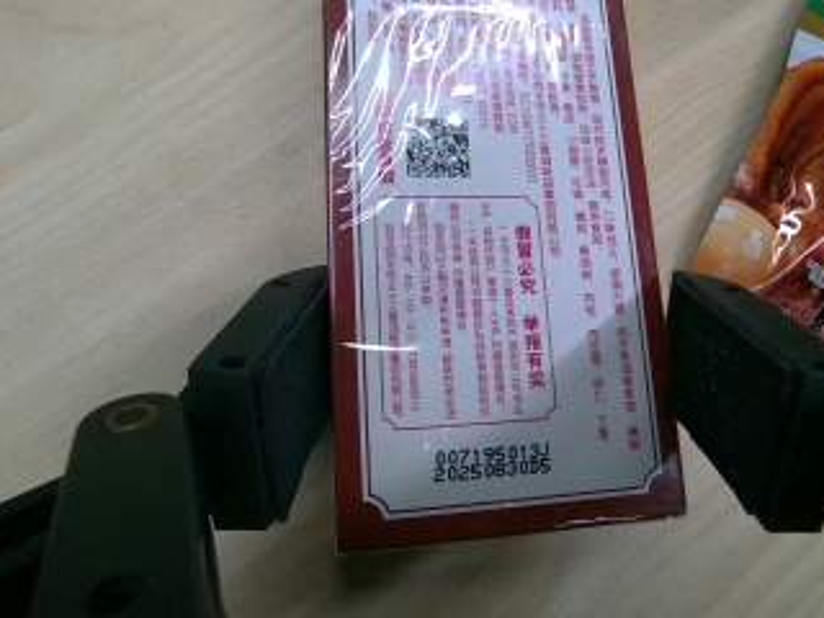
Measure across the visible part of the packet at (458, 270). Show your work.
Actual size ≈ 5.1 cm
Opposite edges: (334, 276), (652, 261)
Size in the image = √((652 − 334)² + (276 − 261)²) = 318 px
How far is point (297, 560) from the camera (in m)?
0.103
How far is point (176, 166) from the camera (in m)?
0.112
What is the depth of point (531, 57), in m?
0.094
